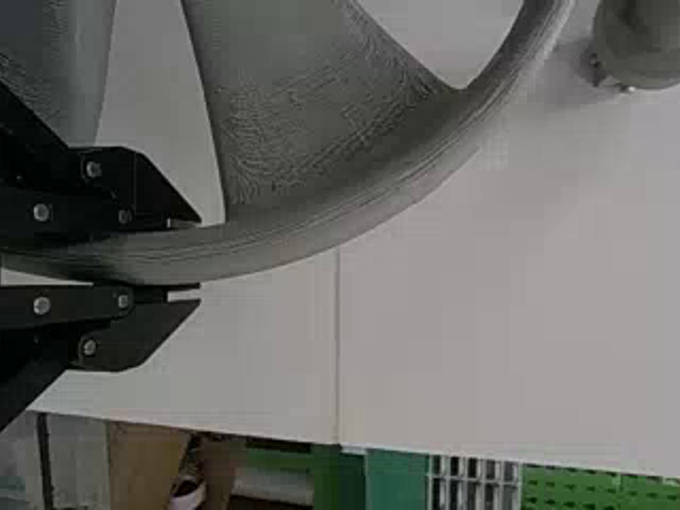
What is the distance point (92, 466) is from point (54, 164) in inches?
33.70

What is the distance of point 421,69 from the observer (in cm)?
14.9

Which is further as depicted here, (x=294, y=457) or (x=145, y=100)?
(x=294, y=457)

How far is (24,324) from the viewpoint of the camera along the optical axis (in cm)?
9.8

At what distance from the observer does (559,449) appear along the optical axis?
32.1 centimetres

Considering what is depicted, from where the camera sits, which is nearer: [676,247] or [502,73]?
[502,73]

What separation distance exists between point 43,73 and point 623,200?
0.323 meters

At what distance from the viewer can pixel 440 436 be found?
0.344 meters

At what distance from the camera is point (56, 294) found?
10.4cm

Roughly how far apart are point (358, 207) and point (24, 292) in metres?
0.076

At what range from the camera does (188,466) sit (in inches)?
37.28

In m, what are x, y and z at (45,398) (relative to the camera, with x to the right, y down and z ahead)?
(-0.264, 0.130, 0.436)

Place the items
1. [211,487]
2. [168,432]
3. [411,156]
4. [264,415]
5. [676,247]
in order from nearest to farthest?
1. [411,156]
2. [676,247]
3. [264,415]
4. [168,432]
5. [211,487]

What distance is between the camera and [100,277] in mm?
129

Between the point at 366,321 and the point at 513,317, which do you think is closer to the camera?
the point at 513,317

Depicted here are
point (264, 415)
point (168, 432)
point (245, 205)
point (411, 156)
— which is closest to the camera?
point (411, 156)

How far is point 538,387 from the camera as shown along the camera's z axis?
1.057ft

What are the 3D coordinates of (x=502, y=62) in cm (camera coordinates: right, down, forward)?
(4.7, -5.6, 12.9)

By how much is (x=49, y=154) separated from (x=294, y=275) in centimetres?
25.9

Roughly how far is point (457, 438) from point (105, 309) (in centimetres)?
29.7

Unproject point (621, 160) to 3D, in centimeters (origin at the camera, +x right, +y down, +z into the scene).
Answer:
(19.3, -6.5, 29.7)

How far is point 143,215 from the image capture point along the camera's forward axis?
0.133 m

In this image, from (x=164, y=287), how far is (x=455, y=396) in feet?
0.862
